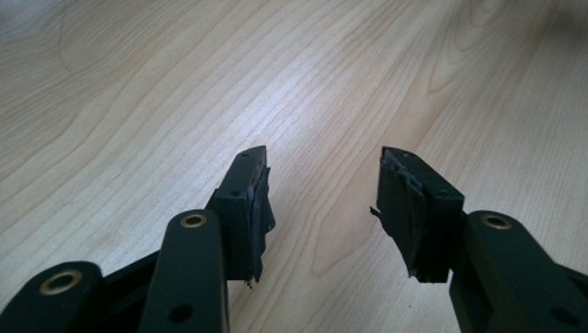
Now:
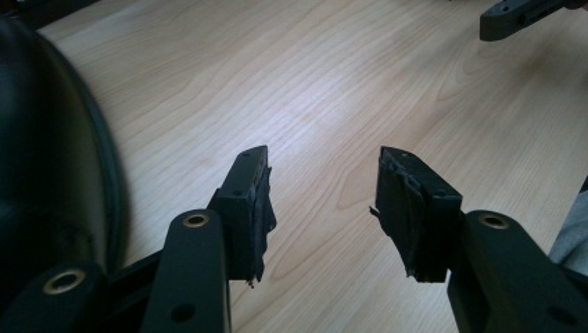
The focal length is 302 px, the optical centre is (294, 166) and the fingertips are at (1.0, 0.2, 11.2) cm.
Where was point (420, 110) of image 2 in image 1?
[409, 109]
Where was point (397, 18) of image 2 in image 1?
out of view
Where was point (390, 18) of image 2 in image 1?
out of view
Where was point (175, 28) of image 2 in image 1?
[46, 40]
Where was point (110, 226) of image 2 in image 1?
out of view
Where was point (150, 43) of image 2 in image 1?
[6, 68]
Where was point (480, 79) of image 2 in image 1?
[478, 56]
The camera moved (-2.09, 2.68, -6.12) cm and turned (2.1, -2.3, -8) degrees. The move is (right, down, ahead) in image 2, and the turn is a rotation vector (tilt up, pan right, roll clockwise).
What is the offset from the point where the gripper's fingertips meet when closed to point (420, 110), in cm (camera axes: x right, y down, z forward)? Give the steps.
In image 1: (409, 109)
Lens distortion: small
Corrected for the turn = (409, 109) rotated by (-2.1, 2.3, 8) degrees = (429, 137)
Shift in y = 137 - 110 = 27 px
Pixels from centre = 137 - 166 = -29 px
Depth = (focal length * move down - pixels from centre * move ahead) / shift = (302 * 2.68 - (-29) * (-6.12)) / 27 = (809.36 - 177.48) / 27 = 631.88 / 27 = 23.4 cm
Right of the camera ≈ 9.9 cm
Down from the camera ≈ -4.4 cm
From the fingertips = (right, down, depth) - fingertips = (9.9, -4.4, 23.4) - (1.0, 0.2, 11.2) = (8.9, -4.6, 12.2) cm
Is that point where the fingertips would close? no
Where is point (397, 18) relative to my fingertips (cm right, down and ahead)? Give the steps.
In image 1: out of view, so can't triangulate
Depth by eye ≈ 26.7 cm
Right of the camera = (x - centre x) * depth / focal length = (397 - 294) * 26.7 / 302 = 9.1 cm
Down from the camera = (y - centre y) * depth / focal length = (18 - 166) * 26.7 / 302 = -13.1 cm
From the fingertips = (right, down, depth) - fingertips = (9.1, -13.1, 26.7) - (1.0, 0.2, 11.2) = (8.1, -13.3, 15.5) cm
Is that point where the fingertips would close? no
